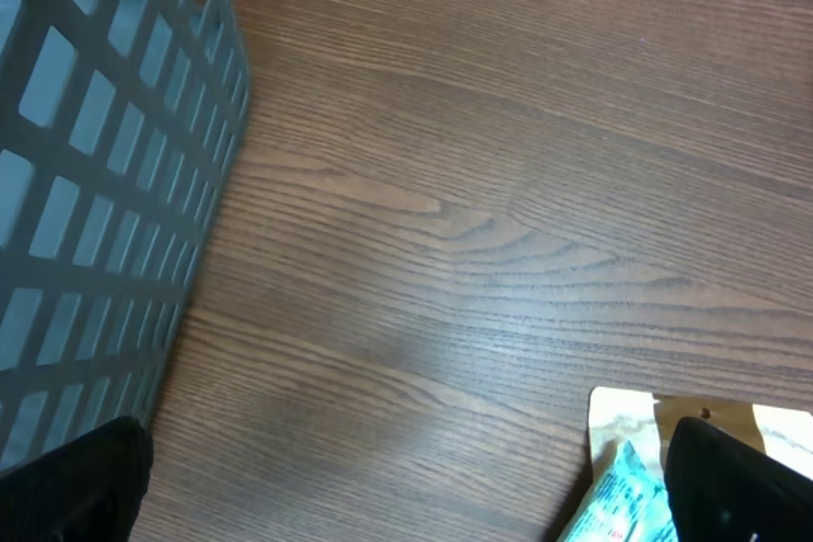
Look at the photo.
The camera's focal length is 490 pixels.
> Which way to the teal packet located at <625, 514> from the tool tip, left or right?
right
> up or down in the picture so the gripper points at the teal packet located at <625, 514>
down
> Find the depth of the teal packet located at <625, 514>.
approximately 29.6 cm
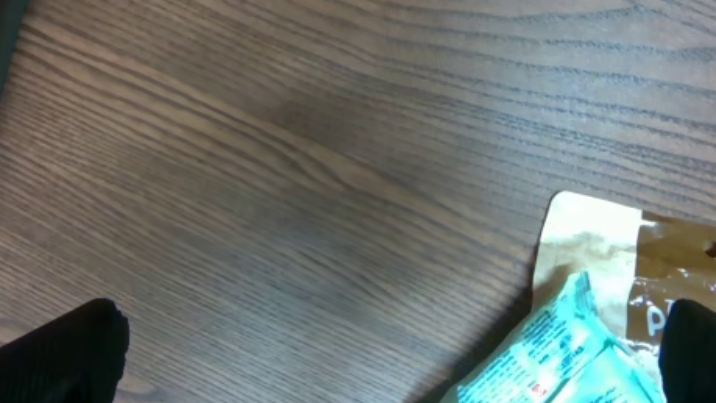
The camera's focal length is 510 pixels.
> Which way to the teal packet located at <562, 380> from the tool tip, left or right?
right
> up or down in the picture so the gripper points at the teal packet located at <562, 380>
down
> Find the depth of the teal packet located at <562, 380>.
approximately 22.3 cm
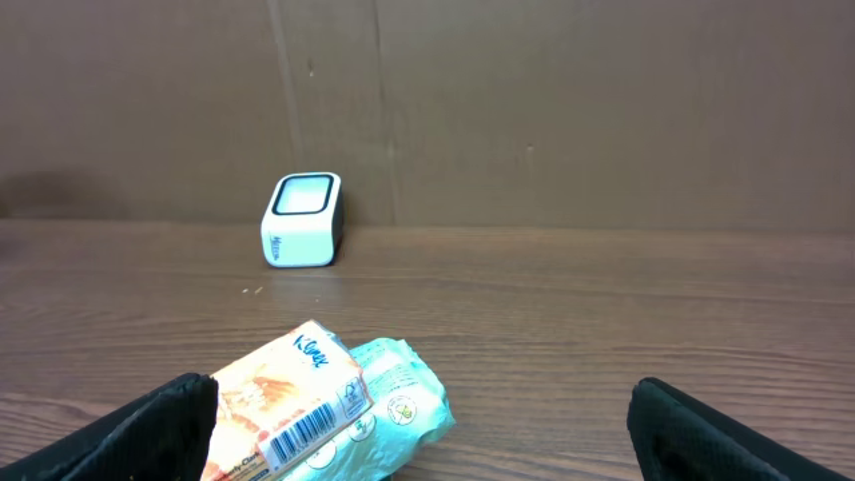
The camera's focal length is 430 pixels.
> Which way to the orange Kleenex tissue pack located at <295, 396> from the tool tip, left or right?
left
> up or down in the picture so the gripper points at the teal pack located at <408, 420>
down
> Find the depth of the teal pack located at <408, 420>.
approximately 18.8 cm
